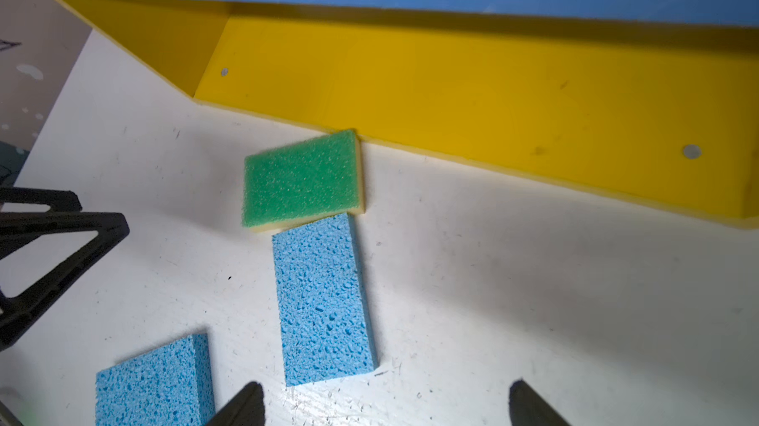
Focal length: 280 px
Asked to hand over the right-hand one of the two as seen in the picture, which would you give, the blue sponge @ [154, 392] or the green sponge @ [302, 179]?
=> The green sponge
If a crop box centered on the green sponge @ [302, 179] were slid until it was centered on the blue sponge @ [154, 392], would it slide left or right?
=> Left
